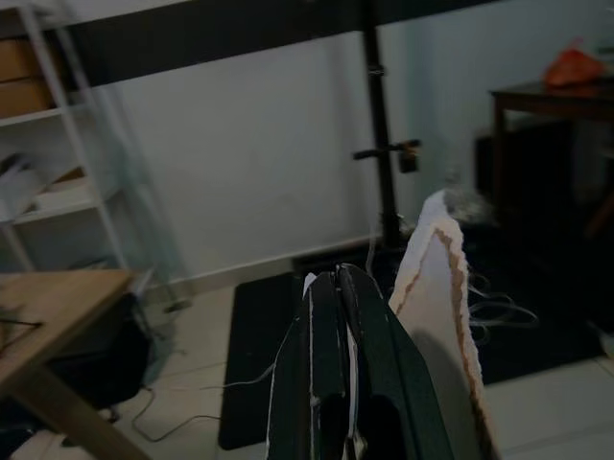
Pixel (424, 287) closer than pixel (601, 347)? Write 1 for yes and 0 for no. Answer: 1
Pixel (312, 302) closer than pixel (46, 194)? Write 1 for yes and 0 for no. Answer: 1
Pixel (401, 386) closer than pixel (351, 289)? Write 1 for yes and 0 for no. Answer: 1
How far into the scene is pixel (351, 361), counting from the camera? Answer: Roughly 7.4 centimetres
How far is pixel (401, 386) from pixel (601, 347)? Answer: Roughly 131.8 centimetres
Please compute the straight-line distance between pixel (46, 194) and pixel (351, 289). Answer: Roughly 152.2 centimetres
